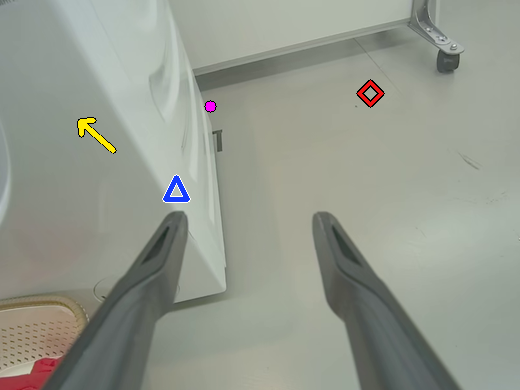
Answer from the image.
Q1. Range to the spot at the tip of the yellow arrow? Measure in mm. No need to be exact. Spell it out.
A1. Two hundred two millimetres.

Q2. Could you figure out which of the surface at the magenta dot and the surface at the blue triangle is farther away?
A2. The surface at the magenta dot.

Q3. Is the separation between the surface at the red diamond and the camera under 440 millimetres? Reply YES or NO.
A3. NO.

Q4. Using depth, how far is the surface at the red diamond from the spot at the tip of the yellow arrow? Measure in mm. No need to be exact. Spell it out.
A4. Five hundred ninety millimetres.

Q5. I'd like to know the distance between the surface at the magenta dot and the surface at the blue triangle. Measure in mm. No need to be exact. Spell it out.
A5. Five hundred millimetres.

